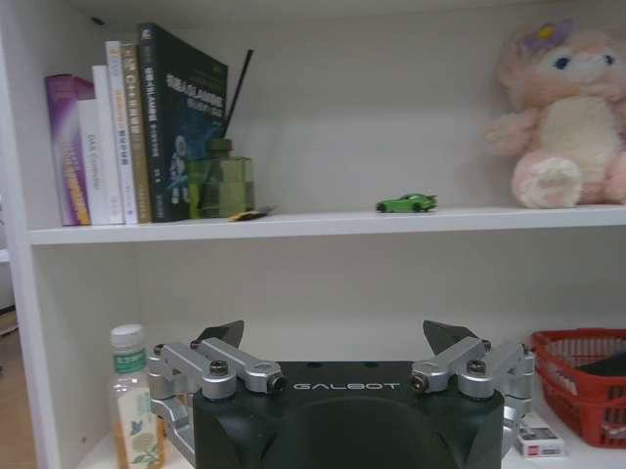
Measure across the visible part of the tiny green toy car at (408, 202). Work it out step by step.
Physical span: about 7.9 cm
Endpoints: (376, 204), (436, 201)
Span in pixels = sqrt((436 - 376)^2 + (204 - 201)^2) = 60 px
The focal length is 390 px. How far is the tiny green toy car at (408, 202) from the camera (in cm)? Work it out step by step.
Depth = focal length * physical span / span in pixels = 390 * 7.9 / 60 = 51.4 cm
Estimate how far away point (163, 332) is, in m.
0.735
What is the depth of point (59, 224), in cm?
53.1
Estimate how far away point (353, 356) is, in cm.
71.5
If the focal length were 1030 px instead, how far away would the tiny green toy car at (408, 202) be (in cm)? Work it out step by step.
Depth = focal length * physical span / span in pixels = 1030 * 7.9 / 60 = 135.6 cm
